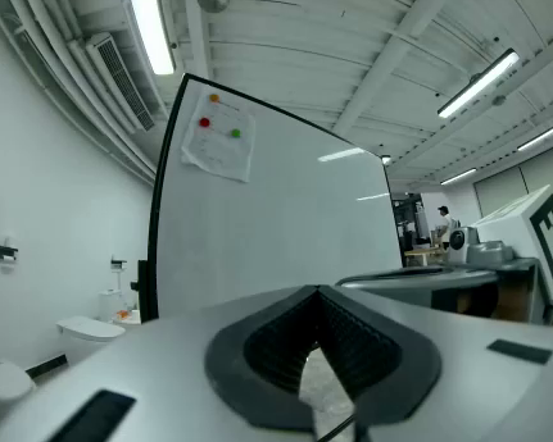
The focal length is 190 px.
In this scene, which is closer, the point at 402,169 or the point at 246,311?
the point at 246,311

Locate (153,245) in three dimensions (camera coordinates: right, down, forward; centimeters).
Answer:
(-28.6, 6.0, 43.2)

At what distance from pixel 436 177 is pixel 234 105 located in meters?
5.055

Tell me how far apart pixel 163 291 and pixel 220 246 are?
0.569 ft

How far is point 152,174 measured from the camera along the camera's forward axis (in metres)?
3.121

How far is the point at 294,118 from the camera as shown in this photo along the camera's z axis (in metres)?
0.742

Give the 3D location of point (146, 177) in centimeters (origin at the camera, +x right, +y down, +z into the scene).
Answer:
(-233.7, -71.0, 321.8)

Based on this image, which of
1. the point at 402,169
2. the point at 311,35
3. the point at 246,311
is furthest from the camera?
the point at 402,169

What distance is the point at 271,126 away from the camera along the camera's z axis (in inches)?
26.30

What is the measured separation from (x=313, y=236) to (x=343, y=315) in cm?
60.6

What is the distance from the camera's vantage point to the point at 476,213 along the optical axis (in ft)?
10.618

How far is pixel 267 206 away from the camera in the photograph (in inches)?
23.95

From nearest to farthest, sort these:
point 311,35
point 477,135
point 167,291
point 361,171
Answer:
1. point 167,291
2. point 361,171
3. point 311,35
4. point 477,135

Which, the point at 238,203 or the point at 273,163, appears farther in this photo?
the point at 273,163

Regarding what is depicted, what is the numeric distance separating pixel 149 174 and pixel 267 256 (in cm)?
341.2

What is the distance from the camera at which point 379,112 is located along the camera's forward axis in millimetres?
2123

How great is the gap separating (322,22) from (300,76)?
0.626 metres

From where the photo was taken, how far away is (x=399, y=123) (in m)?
2.337

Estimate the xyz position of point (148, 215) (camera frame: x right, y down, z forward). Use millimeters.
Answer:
(-2420, -47, 3474)

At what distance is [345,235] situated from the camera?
0.781 m

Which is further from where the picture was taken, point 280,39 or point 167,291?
point 280,39

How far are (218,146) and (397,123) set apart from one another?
9.685 ft

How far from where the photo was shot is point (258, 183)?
60.6cm
